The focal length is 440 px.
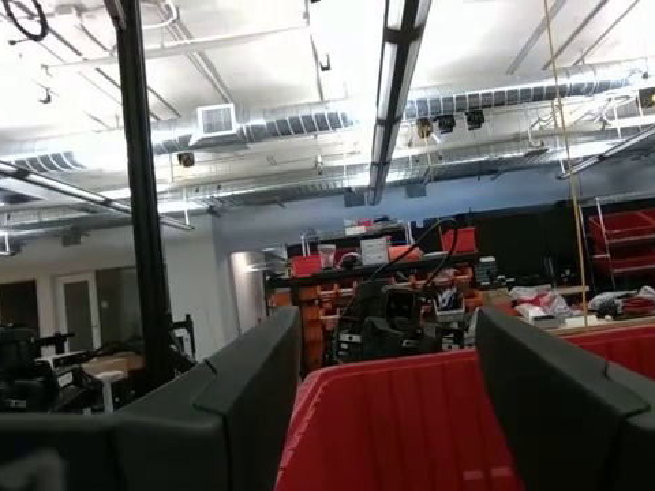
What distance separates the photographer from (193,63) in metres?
3.625

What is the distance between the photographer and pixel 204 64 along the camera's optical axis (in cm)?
357.7

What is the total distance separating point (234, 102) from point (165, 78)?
2.154 ft

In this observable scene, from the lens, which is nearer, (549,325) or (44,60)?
(549,325)

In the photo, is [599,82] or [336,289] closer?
[336,289]

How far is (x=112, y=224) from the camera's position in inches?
222.85

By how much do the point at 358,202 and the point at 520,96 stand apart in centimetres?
228.9

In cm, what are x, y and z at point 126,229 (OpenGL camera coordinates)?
(-253.2, 19.7, -562.7)

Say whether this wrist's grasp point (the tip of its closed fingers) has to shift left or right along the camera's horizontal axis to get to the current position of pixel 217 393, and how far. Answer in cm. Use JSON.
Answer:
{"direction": "left", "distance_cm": 3.1}

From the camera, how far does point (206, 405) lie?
6.0 centimetres

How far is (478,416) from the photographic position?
0.498 metres

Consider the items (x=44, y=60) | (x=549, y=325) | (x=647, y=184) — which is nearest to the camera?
(x=549, y=325)

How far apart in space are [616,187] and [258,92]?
173.35 inches

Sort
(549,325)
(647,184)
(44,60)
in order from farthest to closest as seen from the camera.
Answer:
(647,184), (44,60), (549,325)

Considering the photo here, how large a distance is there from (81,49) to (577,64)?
432.9cm

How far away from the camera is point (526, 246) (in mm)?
4697

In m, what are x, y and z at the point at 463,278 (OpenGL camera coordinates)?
(0.708, -0.174, -2.258)

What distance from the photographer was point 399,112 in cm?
310.5

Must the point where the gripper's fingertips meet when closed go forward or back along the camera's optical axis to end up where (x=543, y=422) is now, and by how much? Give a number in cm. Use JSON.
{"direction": "back", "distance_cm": 3.4}

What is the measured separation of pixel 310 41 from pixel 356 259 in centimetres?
200.2

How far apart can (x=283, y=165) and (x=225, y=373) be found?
5352 mm

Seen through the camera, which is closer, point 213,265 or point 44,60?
point 44,60

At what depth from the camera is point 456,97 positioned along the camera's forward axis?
4.123 meters

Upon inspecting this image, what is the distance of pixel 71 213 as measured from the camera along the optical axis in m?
5.433

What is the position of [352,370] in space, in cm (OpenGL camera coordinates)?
(3.0, -14.7, -51.6)

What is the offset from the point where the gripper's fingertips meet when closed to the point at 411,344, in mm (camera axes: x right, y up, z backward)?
(100, -116, -487)

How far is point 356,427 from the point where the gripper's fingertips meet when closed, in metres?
0.439
